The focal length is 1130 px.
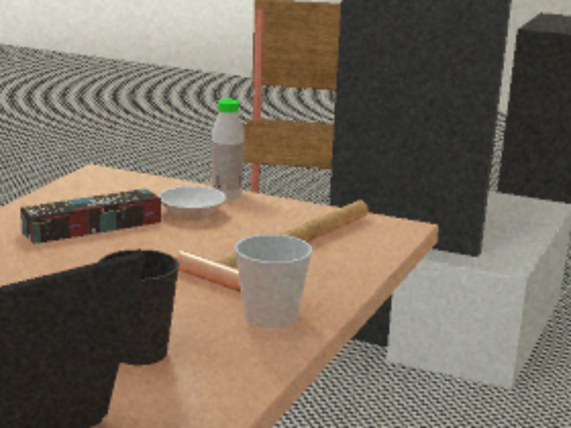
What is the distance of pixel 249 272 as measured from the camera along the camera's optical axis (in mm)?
1282

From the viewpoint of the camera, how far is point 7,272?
1432 mm

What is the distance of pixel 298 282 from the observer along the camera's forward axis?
1293 mm

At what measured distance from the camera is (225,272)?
1400 mm

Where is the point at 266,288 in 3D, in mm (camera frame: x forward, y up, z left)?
(1282, -84, 22)

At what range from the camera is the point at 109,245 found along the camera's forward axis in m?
1.53

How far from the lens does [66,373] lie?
1004 mm

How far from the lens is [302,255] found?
4.364ft

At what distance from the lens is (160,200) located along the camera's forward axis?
63.37 inches
